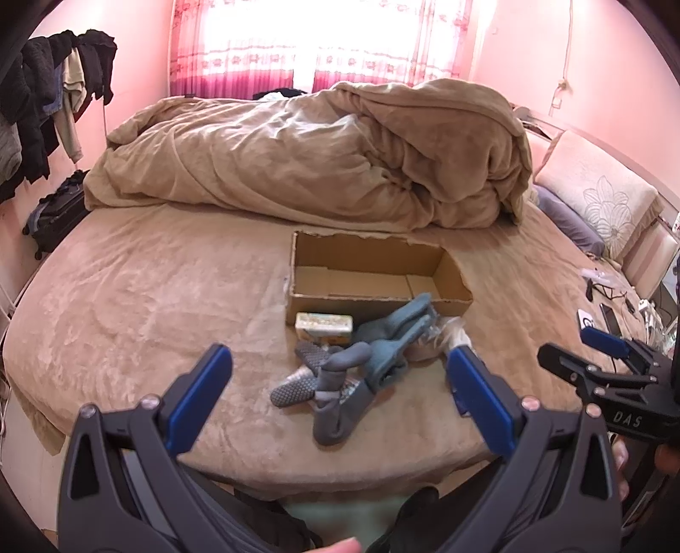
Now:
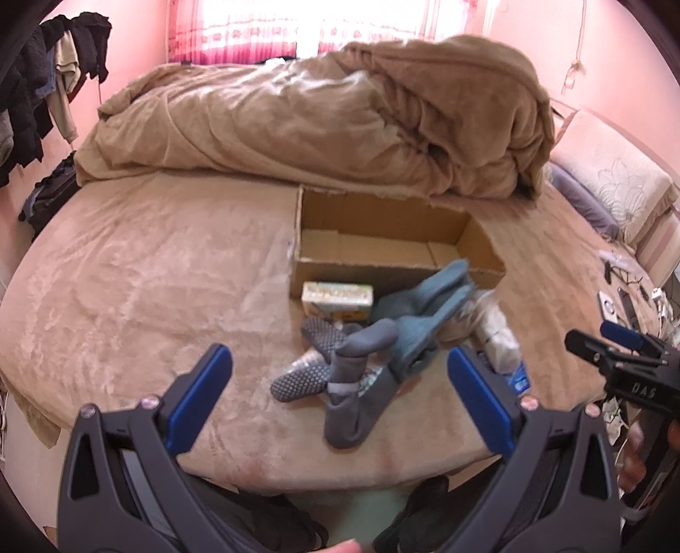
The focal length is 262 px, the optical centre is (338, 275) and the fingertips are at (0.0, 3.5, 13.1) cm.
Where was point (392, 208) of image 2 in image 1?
[373, 247]
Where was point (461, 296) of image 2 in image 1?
[422, 324]
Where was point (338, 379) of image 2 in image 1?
[323, 388]
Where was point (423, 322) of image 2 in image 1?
[392, 344]
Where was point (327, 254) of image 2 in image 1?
[317, 288]
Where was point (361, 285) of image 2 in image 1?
[343, 315]
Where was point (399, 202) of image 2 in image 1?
[380, 241]
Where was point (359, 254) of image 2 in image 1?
[345, 287]
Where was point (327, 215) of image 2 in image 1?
[317, 254]
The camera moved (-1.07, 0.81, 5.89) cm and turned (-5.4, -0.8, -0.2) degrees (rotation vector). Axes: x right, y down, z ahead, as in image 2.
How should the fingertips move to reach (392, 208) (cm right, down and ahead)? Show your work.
Match in image 1: (373, 247)
Lens distortion: small
Without the rotation = (373, 247) rotated by (5.4, 0.8, 0.2) degrees = (377, 222)
Shift in x = 377 - 392 = -15 px
Pixels from centre = 377 - 338 = 39 px
Depth = (focal length × move right - pixels from centre × move ahead) / shift = (262 × (-1.07) - 39 × 5.89) / (-15) = (-280.34 - 229.71) / (-15) = -510.05 / (-15) = 34.0 cm
Right of the camera ≈ 7.2 cm
Down from the camera ≈ -9.0 cm
Offset = (right, down, depth) - fingertips = (7.2, -9.0, 34.0) - (0.0, 3.5, 13.1) = (7.2, -12.5, 20.9) cm
If I closed now, would that point be between the fingertips? no
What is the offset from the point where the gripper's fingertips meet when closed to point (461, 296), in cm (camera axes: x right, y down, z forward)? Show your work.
Match in image 1: (422, 324)
Lens distortion: too large to triangulate
Estimated depth ≈ 19.6 cm
Right of the camera ≈ 10.0 cm
Down from the camera ≈ 1.8 cm
Offset = (right, down, depth) - fingertips = (10.0, 1.8, 19.6) - (0.0, 3.5, 13.1) = (10.0, -1.7, 6.5) cm
If I closed now, would that point be between the fingertips? no
